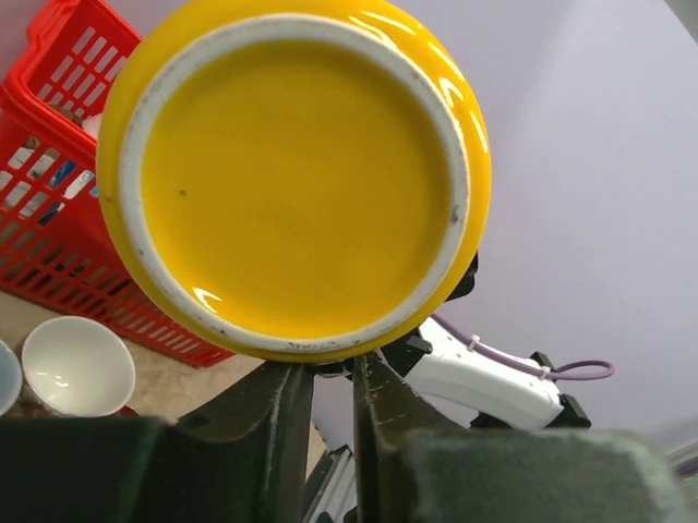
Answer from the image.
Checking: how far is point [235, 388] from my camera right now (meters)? 0.090 m.
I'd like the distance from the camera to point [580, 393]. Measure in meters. 0.758 m.
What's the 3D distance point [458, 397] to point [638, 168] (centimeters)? 52.6 cm.
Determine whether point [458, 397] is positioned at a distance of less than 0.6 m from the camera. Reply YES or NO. YES.
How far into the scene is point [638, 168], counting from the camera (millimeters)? 671 mm.
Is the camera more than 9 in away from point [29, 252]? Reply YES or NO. YES.
